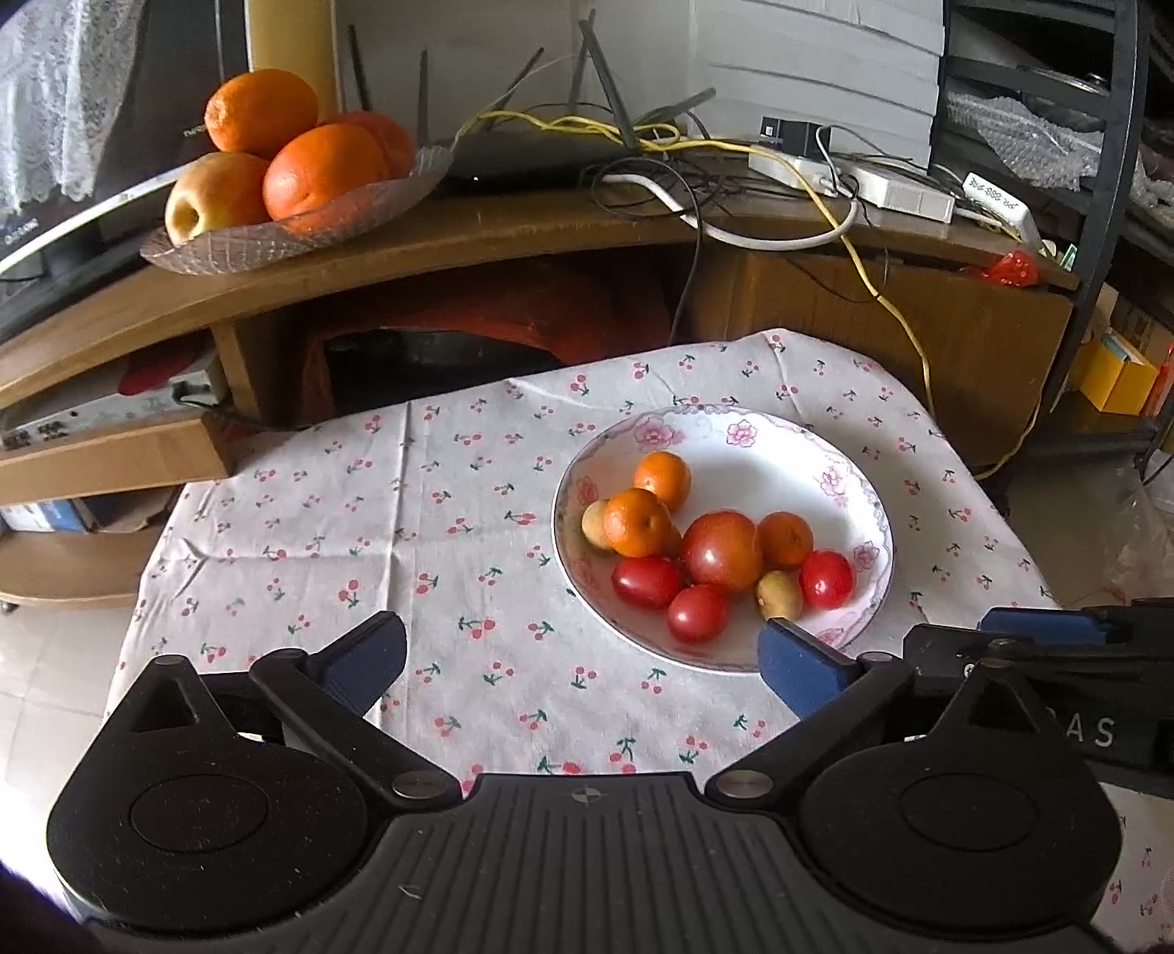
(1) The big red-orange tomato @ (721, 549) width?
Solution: 1.4 inches
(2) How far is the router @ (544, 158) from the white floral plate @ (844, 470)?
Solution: 13.7 inches
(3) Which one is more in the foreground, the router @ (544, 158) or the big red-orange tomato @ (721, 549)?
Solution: the big red-orange tomato
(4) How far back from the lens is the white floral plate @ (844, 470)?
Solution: 11.7 inches
